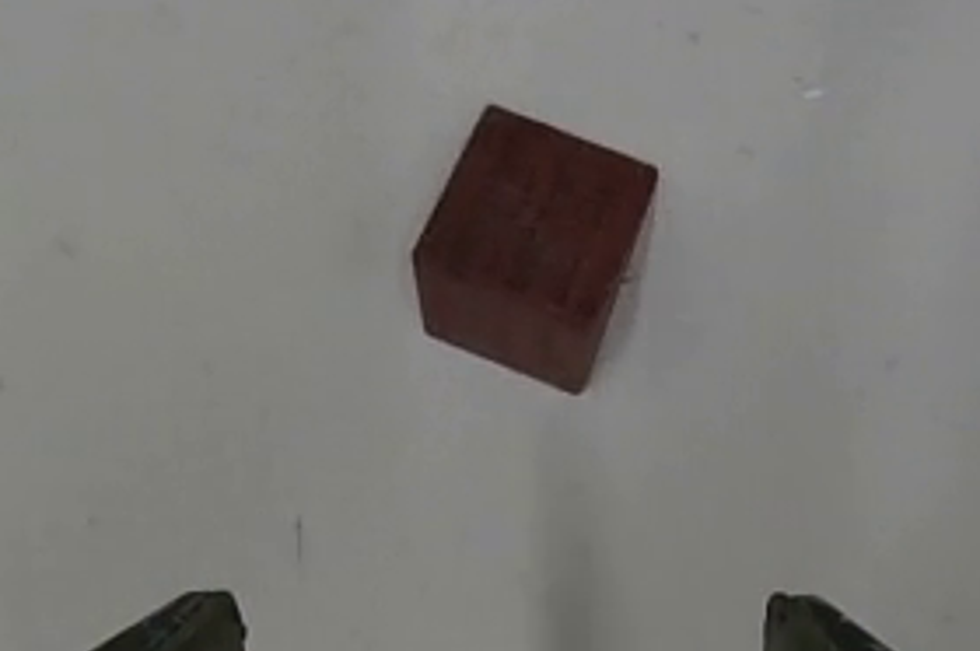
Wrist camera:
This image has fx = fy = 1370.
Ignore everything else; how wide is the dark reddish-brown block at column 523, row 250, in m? I'd say 0.03 m.
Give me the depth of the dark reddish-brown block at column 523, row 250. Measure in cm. It's roughly 21 cm from the lens.
